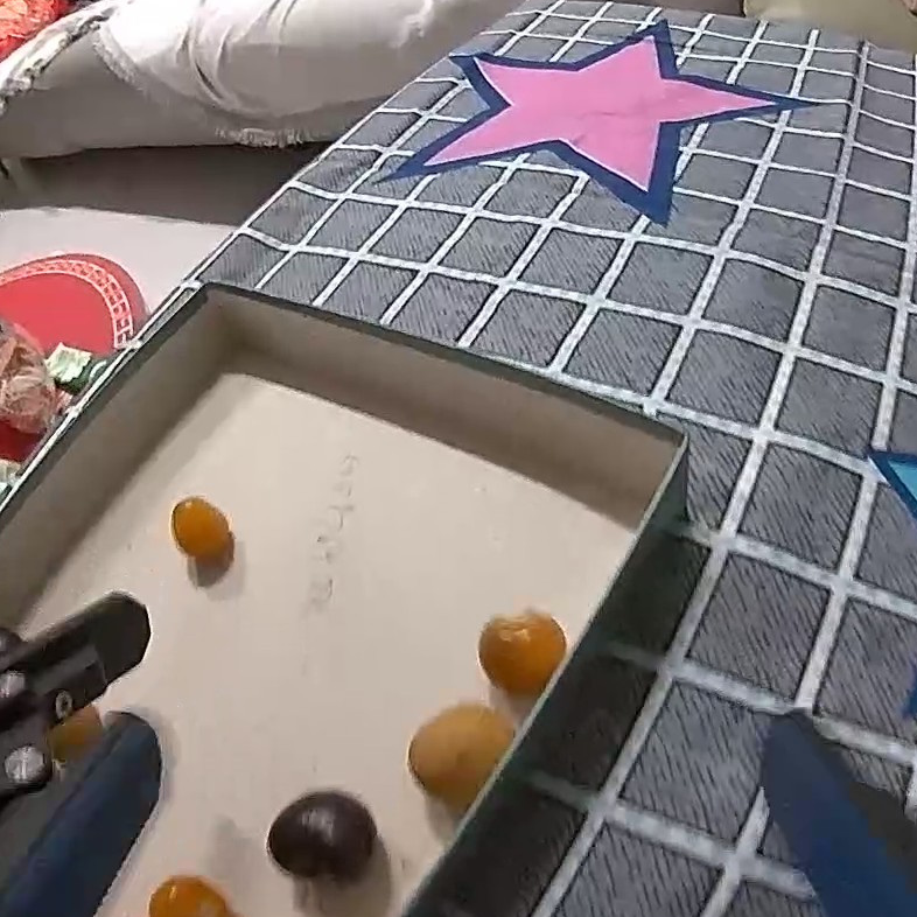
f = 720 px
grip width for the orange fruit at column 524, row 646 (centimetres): 2.2
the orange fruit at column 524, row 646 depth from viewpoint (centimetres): 17.8
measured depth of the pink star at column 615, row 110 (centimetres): 34.9
